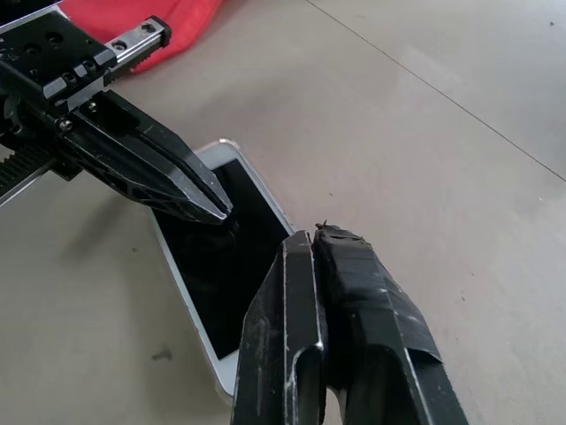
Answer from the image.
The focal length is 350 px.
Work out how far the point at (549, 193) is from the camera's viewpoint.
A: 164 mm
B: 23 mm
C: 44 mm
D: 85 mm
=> A
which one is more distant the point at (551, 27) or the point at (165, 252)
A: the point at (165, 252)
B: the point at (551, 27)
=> B
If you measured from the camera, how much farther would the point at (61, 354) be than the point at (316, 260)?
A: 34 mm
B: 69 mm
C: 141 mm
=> B
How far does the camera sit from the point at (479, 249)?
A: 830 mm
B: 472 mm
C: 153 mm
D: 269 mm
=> C
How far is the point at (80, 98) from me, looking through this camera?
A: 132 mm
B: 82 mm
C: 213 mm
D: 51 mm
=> A
